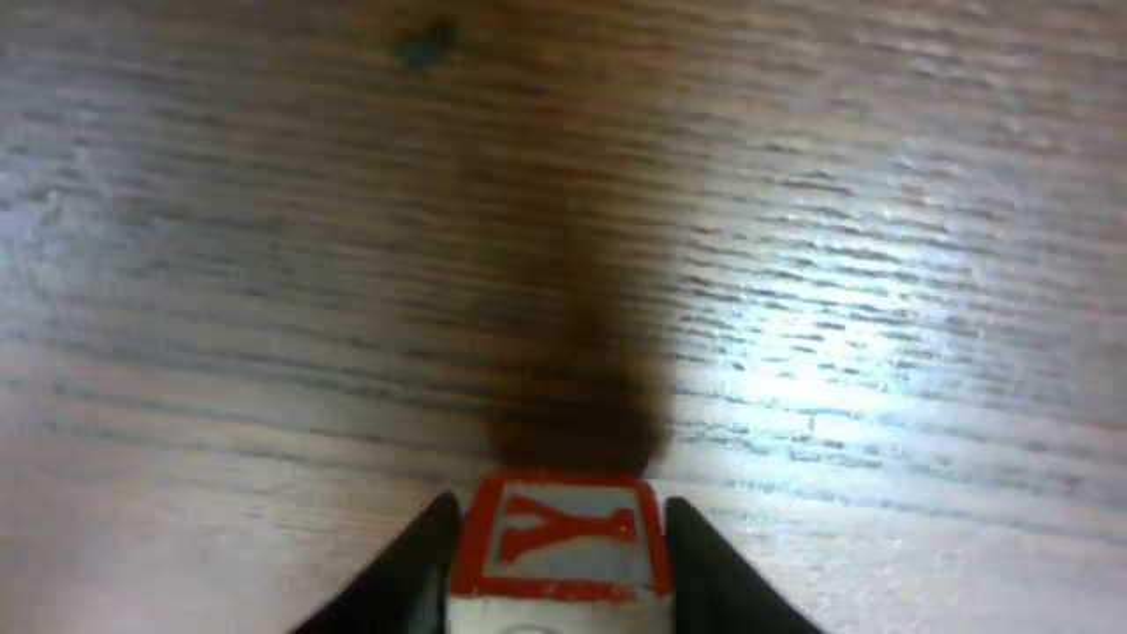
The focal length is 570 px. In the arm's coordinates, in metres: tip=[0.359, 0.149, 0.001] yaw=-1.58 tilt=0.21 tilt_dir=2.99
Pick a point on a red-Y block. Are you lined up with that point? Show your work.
Red-Y block: pixel (560, 536)
Going straight down, the gripper lands at: (559, 480)
Offset right in the picture ≈ 0.001 m
Offset up in the picture ≈ 0.017 m, after correcting for the viewing angle (in raw pixels, the point is below the landing spot)
Picture right, in the arm's axes = (cos(yaw), sin(yaw)) = (cos(-1.58), sin(-1.58)) = (-0.009, -1.000)
Picture up, in the arm's axes = (-sin(yaw), cos(yaw)) = (1.000, -0.009)
Move = offset right × picture right + offset up × picture up = 0.001 × (-0.009, -1.000) + 0.017 × (1.000, -0.009) = (0.017, -0.001) m
Goal = tip + move = (0.359, 0.149) + (0.017, -0.001) = (0.376, 0.148) m
Distance to move = √(0.017² + (-0.001)²) = 0.017 m
Lined up (within 0.02 m)? 0.017 < 0.02, so yes
